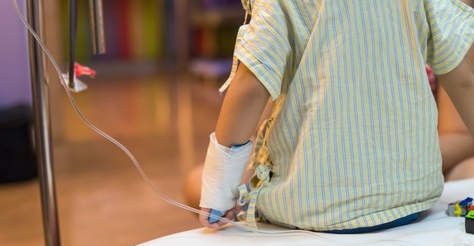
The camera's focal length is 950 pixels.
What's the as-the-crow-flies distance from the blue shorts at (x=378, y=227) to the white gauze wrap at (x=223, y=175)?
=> 1.0 feet
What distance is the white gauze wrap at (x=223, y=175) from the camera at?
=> 5.6 feet
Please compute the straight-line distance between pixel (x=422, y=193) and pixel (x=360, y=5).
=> 1.2 feet
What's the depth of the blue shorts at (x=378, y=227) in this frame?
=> 5.7 feet
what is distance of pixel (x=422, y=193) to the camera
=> 5.7 feet
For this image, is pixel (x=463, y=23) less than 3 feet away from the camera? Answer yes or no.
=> no
